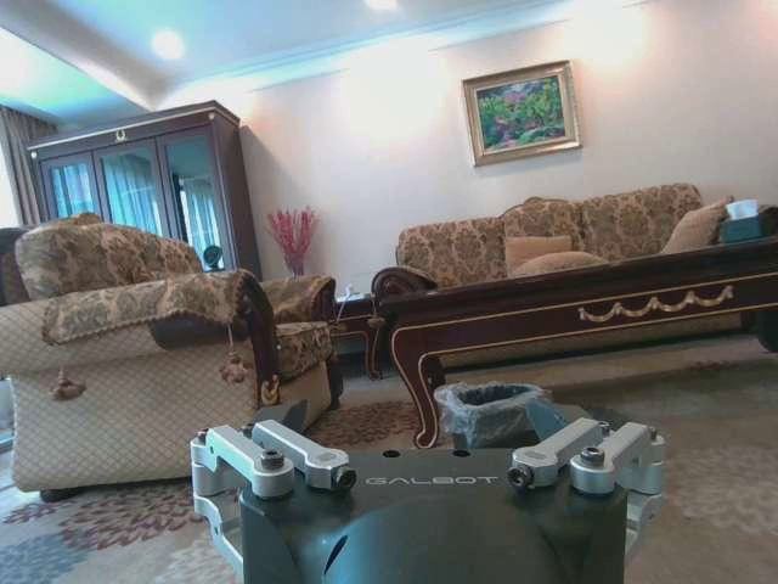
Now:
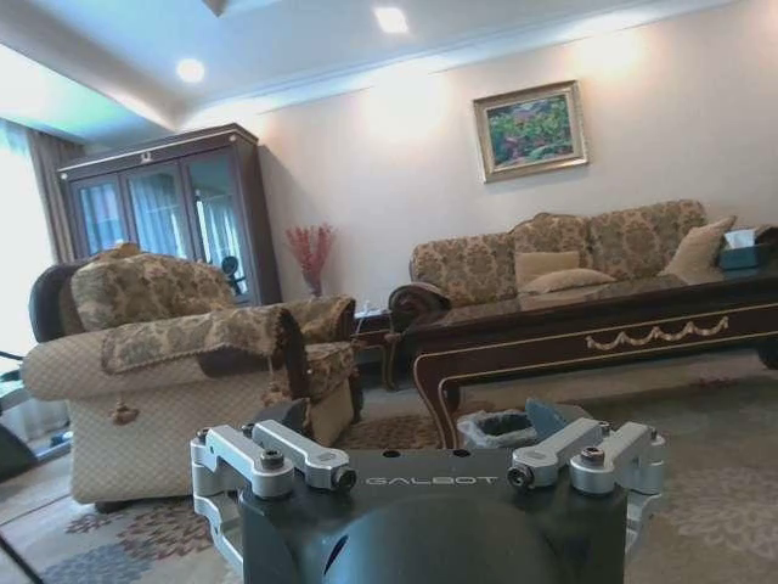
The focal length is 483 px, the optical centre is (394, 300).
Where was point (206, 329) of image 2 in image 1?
[159, 294]
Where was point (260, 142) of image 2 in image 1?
[242, 124]
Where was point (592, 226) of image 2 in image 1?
[585, 211]
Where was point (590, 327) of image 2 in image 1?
[582, 298]
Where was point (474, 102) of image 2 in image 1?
[463, 83]
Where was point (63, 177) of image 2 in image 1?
[33, 155]
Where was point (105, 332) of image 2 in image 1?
[50, 300]
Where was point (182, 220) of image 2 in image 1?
[159, 202]
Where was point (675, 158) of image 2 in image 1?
[670, 142]
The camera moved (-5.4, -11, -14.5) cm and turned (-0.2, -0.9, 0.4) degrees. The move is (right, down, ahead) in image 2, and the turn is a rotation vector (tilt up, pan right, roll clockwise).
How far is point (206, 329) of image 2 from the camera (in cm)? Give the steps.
Match in image 1: (159, 294)
Lens distortion: small
With the camera's turn undone = (159, 294) rotated by (0.2, 0.9, -0.4) degrees = (168, 294)
Shift in x = 168 - 206 = -38 px
Pixels from centre = 168 - 394 = -226 px
Depth = (focal length * move right - pixels from centre * move ahead) / shift = (483 * (-5.4) - (-226) * (-14.5)) / (-38) = (-2608.2 - 3277) / (-38) = -5885.2 / (-38) = 154.9 cm
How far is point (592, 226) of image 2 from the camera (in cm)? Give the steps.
Match in image 1: (585, 211)
Lens distortion: small
With the camera's turn undone = (585, 211) rotated by (0.2, 0.9, -0.4) degrees = (593, 207)
Shift in y = 207 - 226 = -19 px
Pixels from centre = 207 - 300 = -93 px
Depth = (focal length * move down - pixels from centre * move ahead) / shift = (483 * (-11) - (-93) * (-14.5)) / (-19) = (-5313 - 1348.5) / (-19) = -6661.5 / (-19) = 350.6 cm
